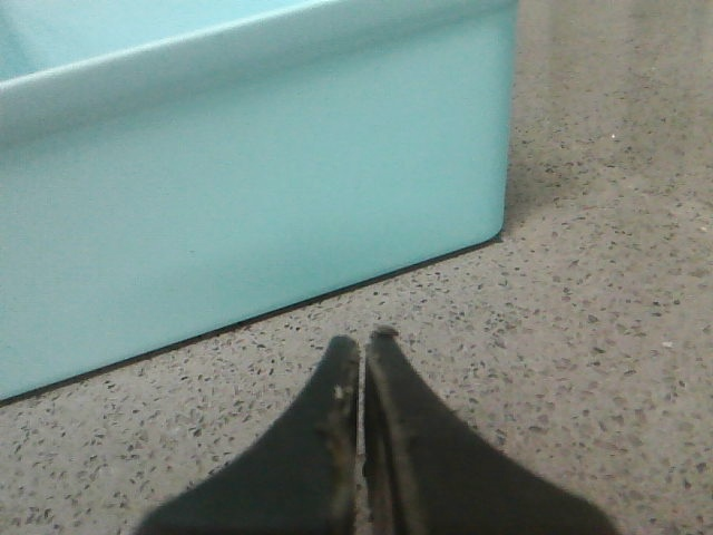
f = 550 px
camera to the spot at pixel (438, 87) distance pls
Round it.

7in or so.

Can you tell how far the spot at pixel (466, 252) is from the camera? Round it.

About 8in.

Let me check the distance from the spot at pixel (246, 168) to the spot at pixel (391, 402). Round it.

Approximately 4in.

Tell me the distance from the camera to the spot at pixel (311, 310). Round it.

It's about 8in away.

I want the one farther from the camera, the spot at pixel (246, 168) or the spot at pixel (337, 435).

The spot at pixel (246, 168) lies farther out.

